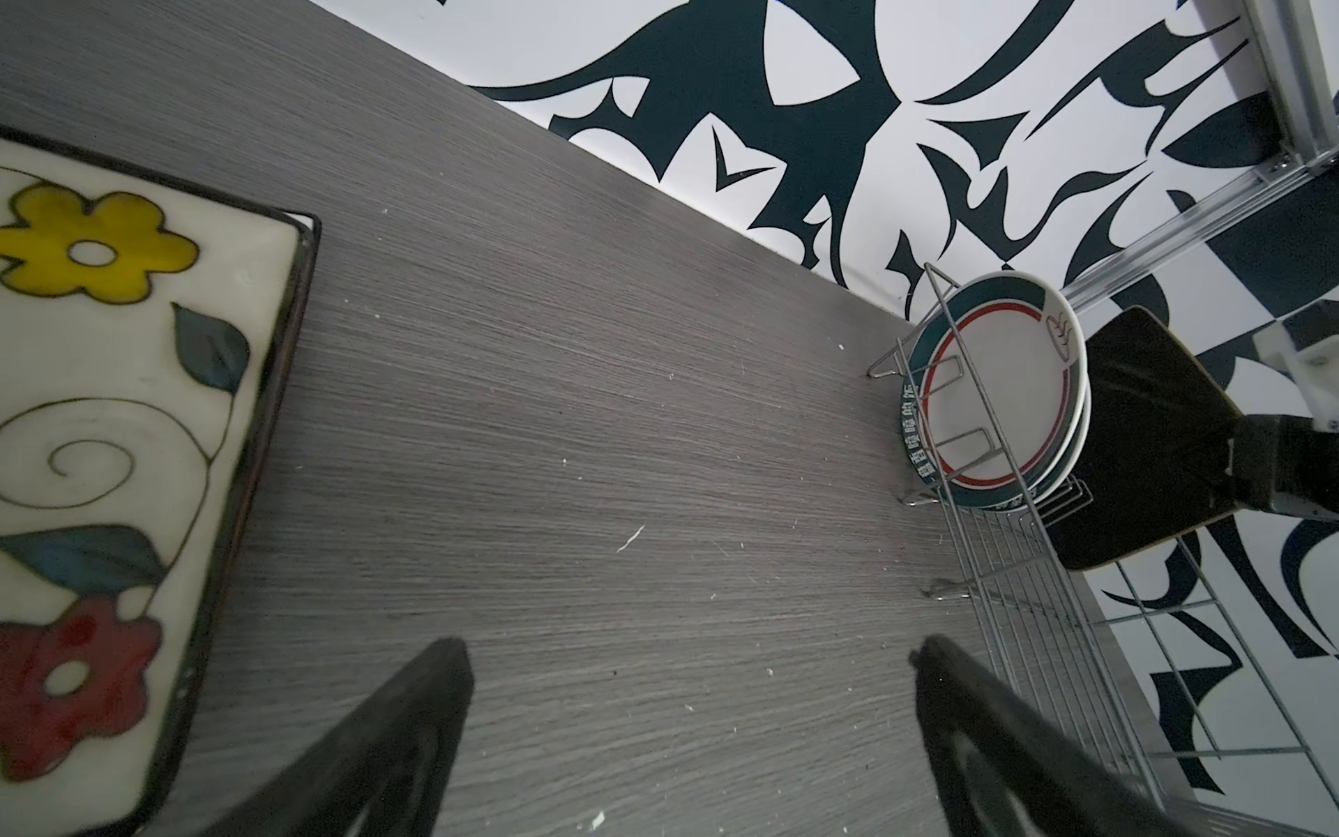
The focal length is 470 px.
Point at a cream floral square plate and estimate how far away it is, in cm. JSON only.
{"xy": [155, 277], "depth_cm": 18.2}
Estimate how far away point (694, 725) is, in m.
0.240
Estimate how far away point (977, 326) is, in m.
0.448
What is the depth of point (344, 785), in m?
0.062
